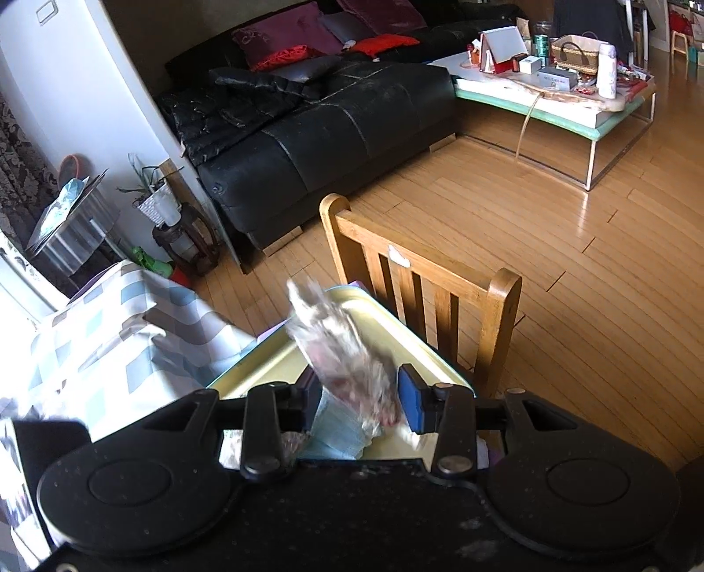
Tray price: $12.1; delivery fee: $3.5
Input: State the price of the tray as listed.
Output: $12.1
Input: Order the spot at pixel (177, 306) and the tray at (273, 361) by distance to the camera: which is closest?
Output: The tray at (273, 361), I think.
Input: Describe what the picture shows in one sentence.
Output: A black gripper works over a pale yellow tray holding crumpled items, beside a wooden chair in a living room with a black sofa and a cluttered low table.
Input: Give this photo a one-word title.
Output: Gripper
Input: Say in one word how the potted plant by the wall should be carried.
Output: Upright
